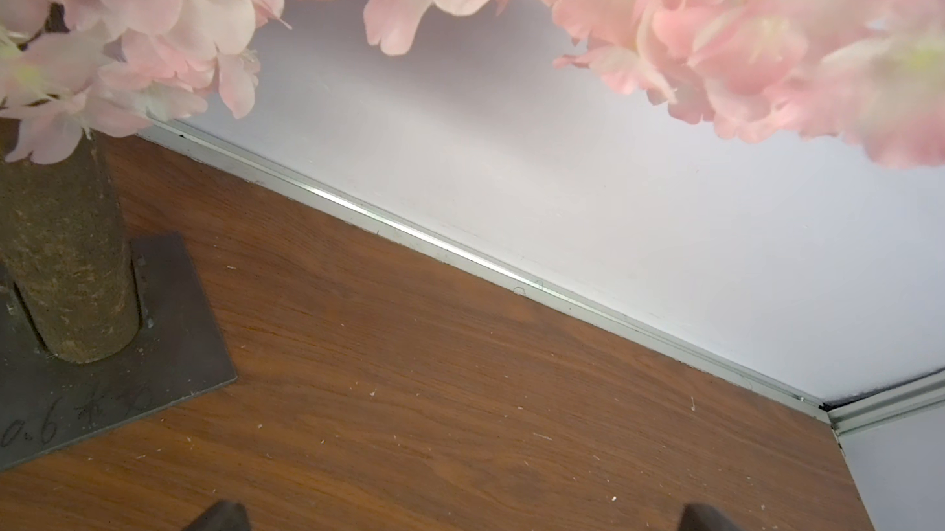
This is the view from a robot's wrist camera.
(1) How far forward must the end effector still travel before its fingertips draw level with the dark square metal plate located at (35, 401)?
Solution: Approximately 14.5 cm
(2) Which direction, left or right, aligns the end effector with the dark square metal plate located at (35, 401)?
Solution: Left
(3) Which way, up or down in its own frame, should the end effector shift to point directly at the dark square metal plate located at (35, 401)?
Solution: Down
